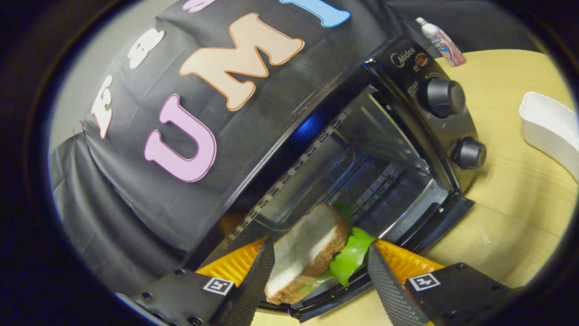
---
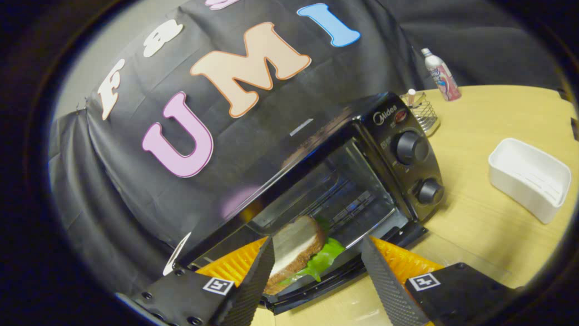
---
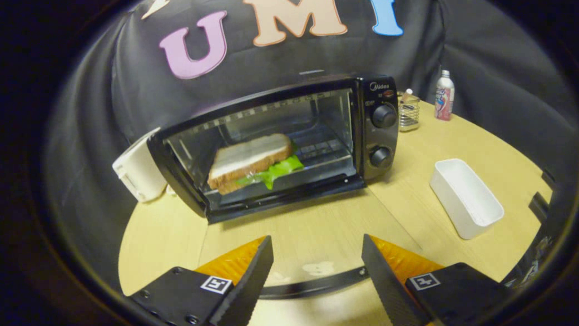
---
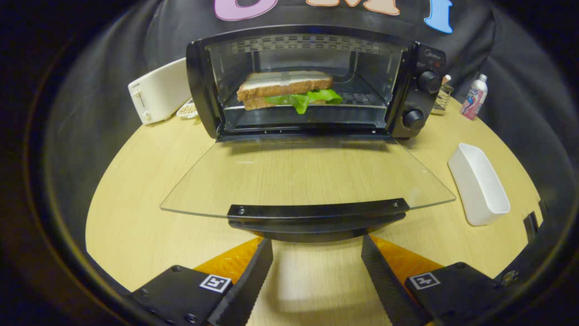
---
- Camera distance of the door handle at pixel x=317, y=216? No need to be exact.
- 5 inches
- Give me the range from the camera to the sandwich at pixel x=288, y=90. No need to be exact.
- 8 inches
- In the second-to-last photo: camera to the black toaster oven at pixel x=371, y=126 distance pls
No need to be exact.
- 9 inches
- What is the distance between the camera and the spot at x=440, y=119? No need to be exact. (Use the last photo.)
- 13 inches
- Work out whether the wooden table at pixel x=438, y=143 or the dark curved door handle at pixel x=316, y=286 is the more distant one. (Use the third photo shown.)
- The wooden table
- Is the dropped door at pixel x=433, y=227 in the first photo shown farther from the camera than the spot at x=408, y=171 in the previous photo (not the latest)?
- Nope
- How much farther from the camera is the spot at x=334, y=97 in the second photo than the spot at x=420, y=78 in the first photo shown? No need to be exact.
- 21 inches
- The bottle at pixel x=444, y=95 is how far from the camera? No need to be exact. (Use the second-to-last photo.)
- 15 inches
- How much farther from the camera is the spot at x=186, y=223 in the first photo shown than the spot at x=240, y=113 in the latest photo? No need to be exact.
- 15 inches
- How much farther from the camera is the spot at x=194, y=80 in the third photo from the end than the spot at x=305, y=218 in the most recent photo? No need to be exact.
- 17 inches
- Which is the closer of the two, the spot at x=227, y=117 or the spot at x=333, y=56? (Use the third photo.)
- The spot at x=227, y=117
